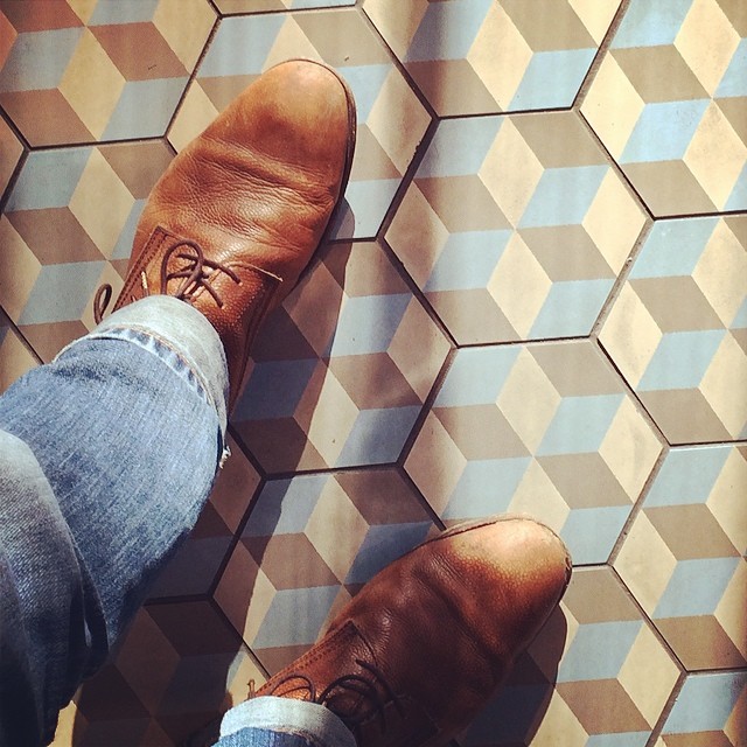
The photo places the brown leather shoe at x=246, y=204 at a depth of ninety-one centimetres.
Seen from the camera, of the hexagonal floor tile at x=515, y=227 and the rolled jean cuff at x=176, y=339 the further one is the hexagonal floor tile.
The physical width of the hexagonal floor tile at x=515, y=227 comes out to twenty centimetres.
